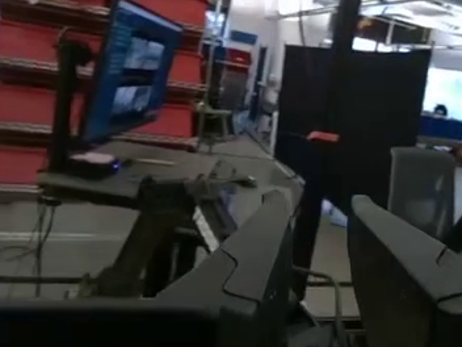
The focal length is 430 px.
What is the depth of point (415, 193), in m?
2.07
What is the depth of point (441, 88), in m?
4.83
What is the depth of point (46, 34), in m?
2.23
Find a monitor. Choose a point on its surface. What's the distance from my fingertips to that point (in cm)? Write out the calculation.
Where the fingertips would meet: pixel (325, 215), depth ≈ 11.0 cm
Monitor: pixel (126, 96), depth ≈ 135.9 cm
Forward = object depth − fingertip depth = 135.9 − 11.0 = 124.9 cm
Right of the fingertips ≈ -51.9 cm
Down from the fingertips ≈ -16.1 cm
Total distance = √(forward² + right² + down²) = √(124.9² + (-51.9)² + (-16.1)²) = 136.2 cm
